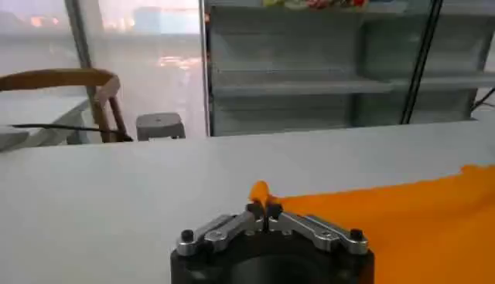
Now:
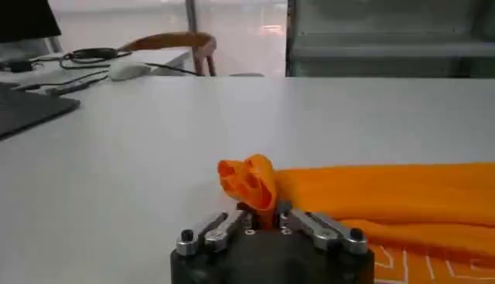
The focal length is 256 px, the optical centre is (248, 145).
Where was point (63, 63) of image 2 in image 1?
out of view
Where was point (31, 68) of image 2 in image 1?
out of view
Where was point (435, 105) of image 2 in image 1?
[416, 167]
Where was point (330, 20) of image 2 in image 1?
[242, 58]
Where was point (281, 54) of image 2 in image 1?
[194, 91]
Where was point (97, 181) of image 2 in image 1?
out of view
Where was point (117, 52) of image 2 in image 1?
out of view
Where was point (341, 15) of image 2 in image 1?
[252, 53]
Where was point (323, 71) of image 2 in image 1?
[241, 107]
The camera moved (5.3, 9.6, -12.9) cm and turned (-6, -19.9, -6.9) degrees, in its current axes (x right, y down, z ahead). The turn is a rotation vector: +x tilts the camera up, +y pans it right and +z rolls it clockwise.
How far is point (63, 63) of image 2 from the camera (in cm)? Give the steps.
Same point in image 1: out of view, so can't triangulate
Depth ≈ 82.6 cm
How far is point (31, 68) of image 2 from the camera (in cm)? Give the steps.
Same point in image 1: out of view, so can't triangulate
Depth ≈ 77.0 cm
